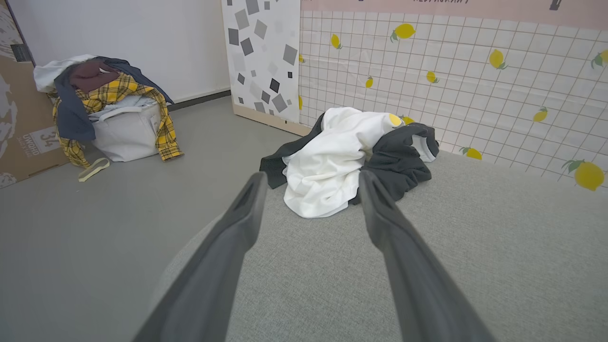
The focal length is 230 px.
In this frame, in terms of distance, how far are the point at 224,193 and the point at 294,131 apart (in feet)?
1.851

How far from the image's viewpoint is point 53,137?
98.3 cm

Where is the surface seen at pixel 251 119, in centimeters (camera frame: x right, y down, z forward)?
(-32.9, -27.6, 149.2)

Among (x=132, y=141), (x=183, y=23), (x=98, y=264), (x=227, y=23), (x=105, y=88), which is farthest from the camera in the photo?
(x=183, y=23)

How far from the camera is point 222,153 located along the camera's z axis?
3.828 ft

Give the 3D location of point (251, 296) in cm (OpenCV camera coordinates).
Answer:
(-4.7, 12.2, 21.1)

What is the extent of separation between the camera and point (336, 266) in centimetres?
23.9

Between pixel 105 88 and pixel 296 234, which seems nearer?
pixel 296 234

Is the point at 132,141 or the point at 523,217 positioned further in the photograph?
the point at 132,141

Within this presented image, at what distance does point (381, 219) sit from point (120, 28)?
1.723m

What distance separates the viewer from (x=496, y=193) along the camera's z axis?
0.343 meters

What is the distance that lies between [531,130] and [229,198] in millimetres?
1058

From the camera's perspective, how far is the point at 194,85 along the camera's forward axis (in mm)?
1698

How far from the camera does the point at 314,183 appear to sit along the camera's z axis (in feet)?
1.035

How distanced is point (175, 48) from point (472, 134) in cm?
171.3

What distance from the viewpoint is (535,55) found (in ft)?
2.135

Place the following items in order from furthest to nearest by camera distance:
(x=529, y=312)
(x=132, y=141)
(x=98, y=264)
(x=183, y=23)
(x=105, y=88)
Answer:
(x=183, y=23) > (x=132, y=141) > (x=105, y=88) > (x=98, y=264) > (x=529, y=312)

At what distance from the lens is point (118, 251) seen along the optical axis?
68.6 cm

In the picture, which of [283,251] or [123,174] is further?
[123,174]

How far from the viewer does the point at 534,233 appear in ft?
0.896

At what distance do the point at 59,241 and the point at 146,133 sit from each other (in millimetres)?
530

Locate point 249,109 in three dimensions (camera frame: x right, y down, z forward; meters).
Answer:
(-0.334, -0.329, 1.461)

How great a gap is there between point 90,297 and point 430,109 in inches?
47.52
